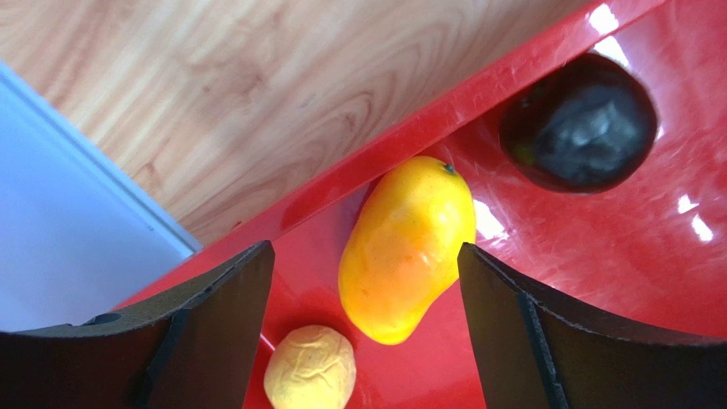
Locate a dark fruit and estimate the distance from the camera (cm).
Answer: (580, 124), 15.3 cm
